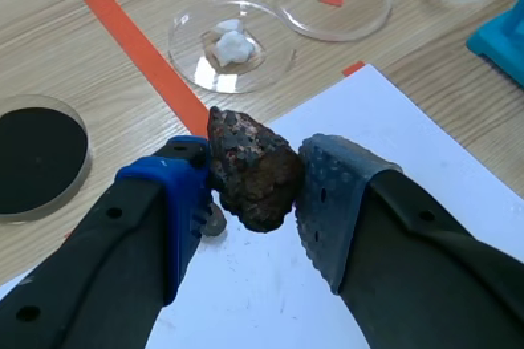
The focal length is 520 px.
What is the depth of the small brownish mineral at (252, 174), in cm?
13.0
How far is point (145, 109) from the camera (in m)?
0.352
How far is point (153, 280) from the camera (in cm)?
11.1
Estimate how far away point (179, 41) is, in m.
0.382
